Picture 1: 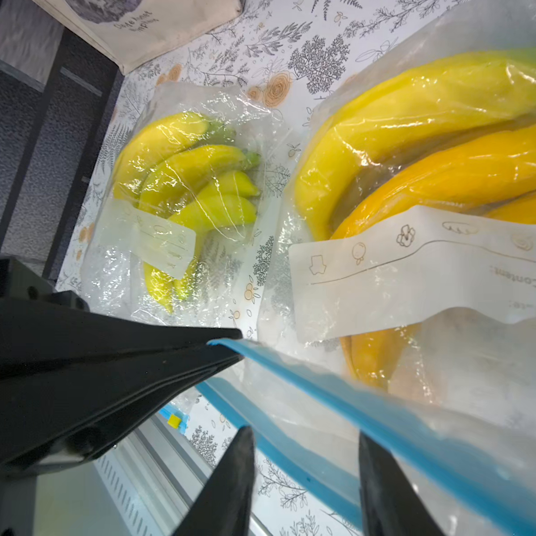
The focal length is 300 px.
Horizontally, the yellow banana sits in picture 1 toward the right.
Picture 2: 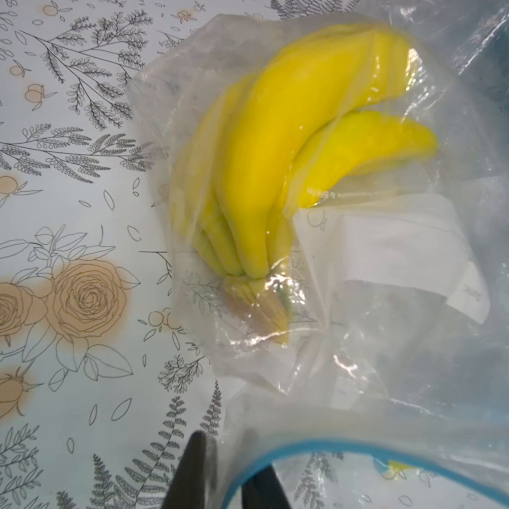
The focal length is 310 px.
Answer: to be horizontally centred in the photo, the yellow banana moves left.
